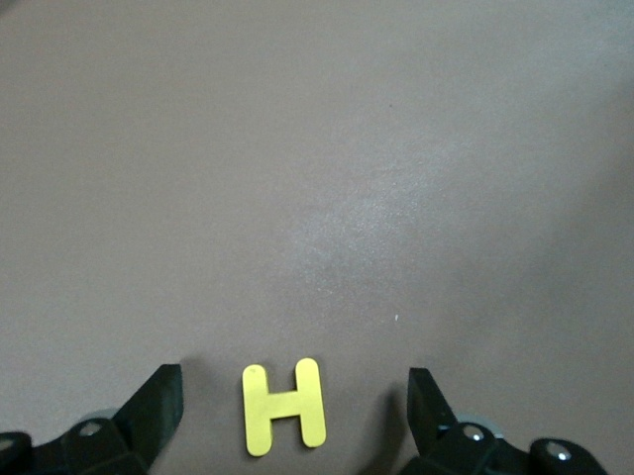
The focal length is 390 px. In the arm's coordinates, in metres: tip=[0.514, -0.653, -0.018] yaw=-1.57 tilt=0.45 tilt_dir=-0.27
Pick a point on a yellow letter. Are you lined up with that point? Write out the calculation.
Yellow letter: at (264, 406)
Going straight down, the gripper lands at: (296, 386)
Offset right in the image ≈ -0.013 m
Offset up in the image ≈ -0.006 m
Image right, in the arm's axes = (cos(yaw), sin(yaw)) = (cos(-1.57), sin(-1.57)) = (0.001, -1.000)
Image up, in the arm's axes = (-sin(yaw), cos(yaw)) = (1.000, 0.001)
Move = offset right × image right + offset up × image up = -0.013 × (0.001, -1.000) + (-0.006) × (1.000, 0.001) = (-0.006, 0.013) m
Goal = tip + move = (0.514, -0.653) + (-0.006, 0.013) = (0.508, -0.640) m
Distance to move = √((-0.006)² + 0.013²) = 0.014 m
Lined up (within 0.02 m)? 0.014 < 0.02, so yes
